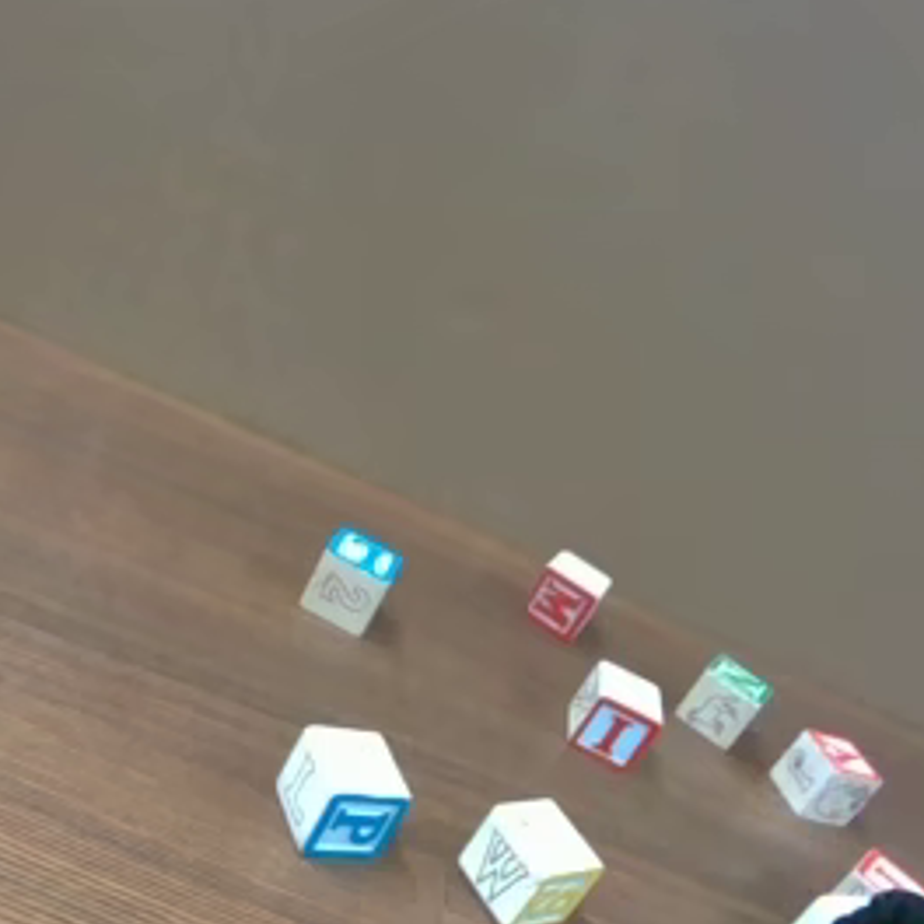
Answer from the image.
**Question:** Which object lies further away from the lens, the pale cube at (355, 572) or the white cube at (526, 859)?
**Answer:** the pale cube

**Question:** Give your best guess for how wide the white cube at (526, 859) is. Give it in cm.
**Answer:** 3.7 cm

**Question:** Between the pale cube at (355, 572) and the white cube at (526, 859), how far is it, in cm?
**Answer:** 15.5 cm

